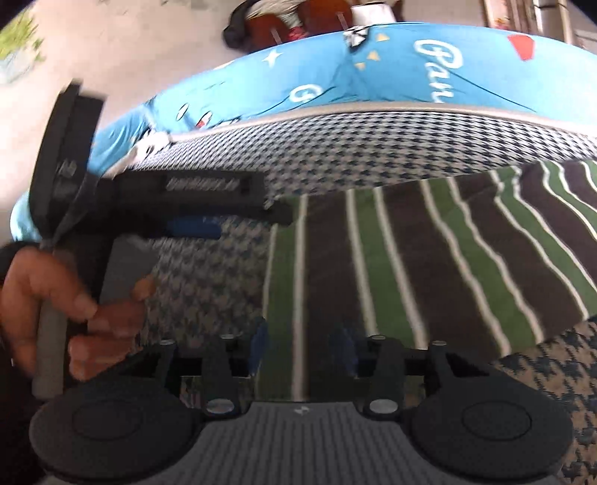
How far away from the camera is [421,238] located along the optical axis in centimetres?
22.4

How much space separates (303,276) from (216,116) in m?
0.65

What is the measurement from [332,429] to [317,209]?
0.25m

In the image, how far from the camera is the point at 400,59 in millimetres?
401

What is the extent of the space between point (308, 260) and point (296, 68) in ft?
1.63

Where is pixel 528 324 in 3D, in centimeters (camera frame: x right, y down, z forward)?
(15.6, 4.5, 14.0)

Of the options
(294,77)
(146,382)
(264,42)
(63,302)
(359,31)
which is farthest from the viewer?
(264,42)

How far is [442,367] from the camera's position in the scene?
70 mm

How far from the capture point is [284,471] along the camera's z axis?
0.129 ft

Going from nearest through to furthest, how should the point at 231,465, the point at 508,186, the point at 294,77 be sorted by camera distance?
the point at 231,465
the point at 508,186
the point at 294,77

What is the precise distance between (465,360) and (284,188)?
315mm

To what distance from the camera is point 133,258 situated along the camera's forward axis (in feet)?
0.53

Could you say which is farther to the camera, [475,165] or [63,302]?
[475,165]

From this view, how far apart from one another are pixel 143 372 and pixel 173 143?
830 mm

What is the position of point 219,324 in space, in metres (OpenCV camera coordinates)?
(-0.068, 0.054, 0.220)

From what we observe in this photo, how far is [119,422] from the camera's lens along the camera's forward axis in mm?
44

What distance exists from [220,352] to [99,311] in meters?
0.11

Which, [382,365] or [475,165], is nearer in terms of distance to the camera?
[382,365]

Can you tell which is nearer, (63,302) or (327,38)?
(63,302)

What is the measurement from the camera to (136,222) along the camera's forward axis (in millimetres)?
143

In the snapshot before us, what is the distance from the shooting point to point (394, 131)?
0.37 metres

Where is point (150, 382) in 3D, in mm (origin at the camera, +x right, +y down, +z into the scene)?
(-40, 32, 60)

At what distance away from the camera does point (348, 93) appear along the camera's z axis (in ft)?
1.60
